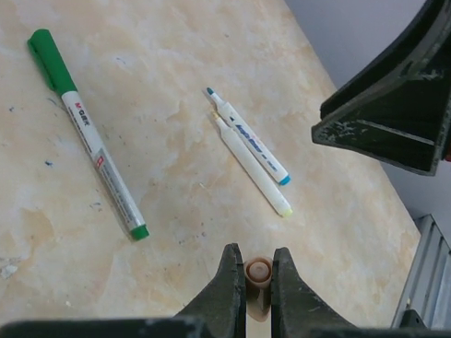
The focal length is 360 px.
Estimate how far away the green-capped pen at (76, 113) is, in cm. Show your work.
True size ≈ 14.0 cm
Endpoints: (35, 32), (139, 238)
Size in pixels = √((139 − 35)² + (238 − 32)²) = 231 px
Depth = focal length × true size ÷ size in pixels = 360 × 14.0 ÷ 231 = 21.8 cm
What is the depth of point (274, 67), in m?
0.410
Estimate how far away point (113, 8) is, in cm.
27.5
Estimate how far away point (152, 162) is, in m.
0.254
